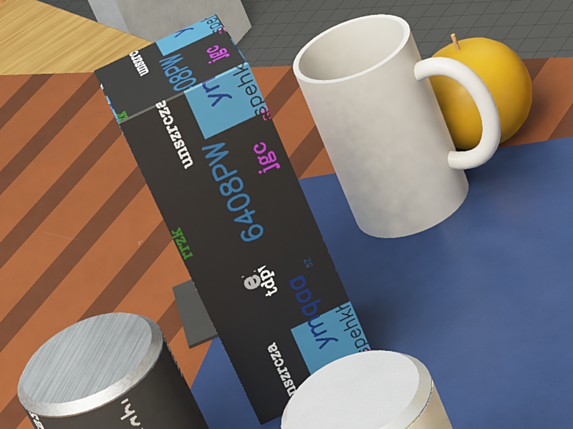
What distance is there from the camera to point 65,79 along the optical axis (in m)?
1.542

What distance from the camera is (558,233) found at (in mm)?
1160

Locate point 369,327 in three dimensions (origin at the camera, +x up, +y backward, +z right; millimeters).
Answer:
(-60, -1151, 44)

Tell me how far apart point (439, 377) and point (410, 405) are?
0.218 m

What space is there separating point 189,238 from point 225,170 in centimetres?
3.9

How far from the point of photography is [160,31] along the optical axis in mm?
2954

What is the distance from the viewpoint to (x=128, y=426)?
39.14 inches

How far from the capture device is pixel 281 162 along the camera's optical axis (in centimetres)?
104.9

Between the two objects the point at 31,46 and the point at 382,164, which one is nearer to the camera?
the point at 382,164

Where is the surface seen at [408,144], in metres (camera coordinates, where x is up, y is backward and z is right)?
(0.038, -1.184, 0.067)

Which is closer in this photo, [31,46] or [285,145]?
[285,145]

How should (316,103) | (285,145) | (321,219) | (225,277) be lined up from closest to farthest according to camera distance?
(225,277) → (316,103) → (321,219) → (285,145)

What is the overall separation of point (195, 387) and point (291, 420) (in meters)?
0.272

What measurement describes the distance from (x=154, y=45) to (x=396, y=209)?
199 millimetres

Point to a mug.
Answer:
(390, 124)

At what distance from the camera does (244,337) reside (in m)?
1.087

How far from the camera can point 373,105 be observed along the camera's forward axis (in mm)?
1167

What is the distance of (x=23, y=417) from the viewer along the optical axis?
1.200 m
